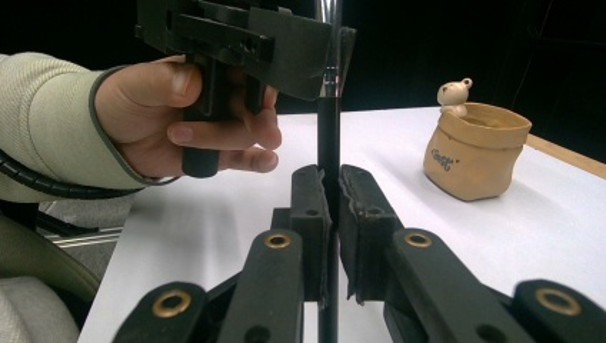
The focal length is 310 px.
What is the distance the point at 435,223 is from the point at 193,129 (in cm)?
21.0

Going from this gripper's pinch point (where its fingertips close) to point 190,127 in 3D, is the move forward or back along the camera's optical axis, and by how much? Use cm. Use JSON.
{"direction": "forward", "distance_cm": 7.0}

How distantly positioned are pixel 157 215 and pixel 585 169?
0.515m

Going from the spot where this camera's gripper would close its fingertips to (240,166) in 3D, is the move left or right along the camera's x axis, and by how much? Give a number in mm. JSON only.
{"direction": "left", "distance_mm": 53}

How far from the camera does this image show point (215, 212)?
26.9cm

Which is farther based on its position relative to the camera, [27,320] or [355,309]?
[27,320]

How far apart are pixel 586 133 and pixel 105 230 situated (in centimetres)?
186.6

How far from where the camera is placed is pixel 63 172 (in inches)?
8.88

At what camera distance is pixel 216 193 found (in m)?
0.295

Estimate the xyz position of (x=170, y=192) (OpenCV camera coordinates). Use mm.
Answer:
(-124, 20, 292)

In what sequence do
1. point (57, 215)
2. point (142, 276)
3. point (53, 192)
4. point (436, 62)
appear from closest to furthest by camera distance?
point (142, 276), point (53, 192), point (436, 62), point (57, 215)

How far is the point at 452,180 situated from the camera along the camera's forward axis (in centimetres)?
30.0

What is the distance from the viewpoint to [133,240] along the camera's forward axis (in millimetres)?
232

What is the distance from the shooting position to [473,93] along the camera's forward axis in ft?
4.047

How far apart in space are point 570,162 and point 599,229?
20.3 cm

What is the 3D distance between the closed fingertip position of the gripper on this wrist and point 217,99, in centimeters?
10.9

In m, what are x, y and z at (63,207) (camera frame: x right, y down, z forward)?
(-1.014, 0.156, 1.309)

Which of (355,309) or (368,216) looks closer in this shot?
(368,216)

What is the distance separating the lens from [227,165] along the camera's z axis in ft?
0.737

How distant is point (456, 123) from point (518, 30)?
1.183m

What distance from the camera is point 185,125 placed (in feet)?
0.595

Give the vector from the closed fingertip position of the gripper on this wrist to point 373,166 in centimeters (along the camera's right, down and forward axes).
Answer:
(7.3, -1.2, 24.7)

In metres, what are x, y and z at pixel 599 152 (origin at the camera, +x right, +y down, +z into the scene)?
(1.097, -0.070, 1.140)

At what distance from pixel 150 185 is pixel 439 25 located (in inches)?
42.06

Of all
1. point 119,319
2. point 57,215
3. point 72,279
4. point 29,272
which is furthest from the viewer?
point 57,215

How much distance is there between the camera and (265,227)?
0.253 metres

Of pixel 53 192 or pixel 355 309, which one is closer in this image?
pixel 355 309
